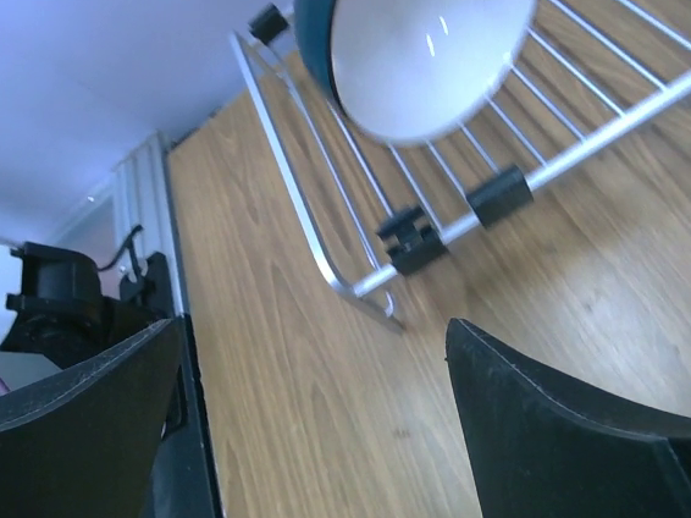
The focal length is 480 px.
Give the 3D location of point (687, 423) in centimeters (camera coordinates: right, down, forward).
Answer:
(5.0, 2.4, 7.0)

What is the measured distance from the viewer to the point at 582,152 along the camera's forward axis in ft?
0.824

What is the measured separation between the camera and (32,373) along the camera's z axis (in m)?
0.554

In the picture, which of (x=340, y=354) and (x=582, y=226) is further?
(x=340, y=354)

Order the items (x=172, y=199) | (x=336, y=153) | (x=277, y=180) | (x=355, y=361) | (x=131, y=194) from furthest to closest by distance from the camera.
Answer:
(x=131, y=194) → (x=172, y=199) → (x=277, y=180) → (x=336, y=153) → (x=355, y=361)

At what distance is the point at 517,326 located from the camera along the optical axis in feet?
1.000

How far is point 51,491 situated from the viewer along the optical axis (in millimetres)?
79

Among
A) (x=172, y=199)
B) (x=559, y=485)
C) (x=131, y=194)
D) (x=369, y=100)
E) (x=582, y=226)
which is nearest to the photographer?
(x=559, y=485)

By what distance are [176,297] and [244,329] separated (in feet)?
0.329

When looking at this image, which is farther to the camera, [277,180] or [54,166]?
[54,166]

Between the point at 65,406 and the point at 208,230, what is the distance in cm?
43.2

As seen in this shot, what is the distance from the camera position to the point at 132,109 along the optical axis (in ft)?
1.934

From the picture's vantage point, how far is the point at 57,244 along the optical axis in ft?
2.169

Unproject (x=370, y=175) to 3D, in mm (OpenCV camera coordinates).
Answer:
(21, -70, 405)

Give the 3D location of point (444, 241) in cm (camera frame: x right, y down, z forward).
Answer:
(5.6, -1.0, 27.1)

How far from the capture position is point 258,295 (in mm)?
430

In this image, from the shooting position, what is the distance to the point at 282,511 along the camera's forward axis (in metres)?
0.341

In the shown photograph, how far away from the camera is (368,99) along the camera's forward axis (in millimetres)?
225

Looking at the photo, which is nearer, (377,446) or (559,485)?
(559,485)

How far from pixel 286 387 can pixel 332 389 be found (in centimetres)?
4.4

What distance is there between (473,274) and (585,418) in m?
0.265

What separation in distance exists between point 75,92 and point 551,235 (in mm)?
537

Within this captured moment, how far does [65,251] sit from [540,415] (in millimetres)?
406
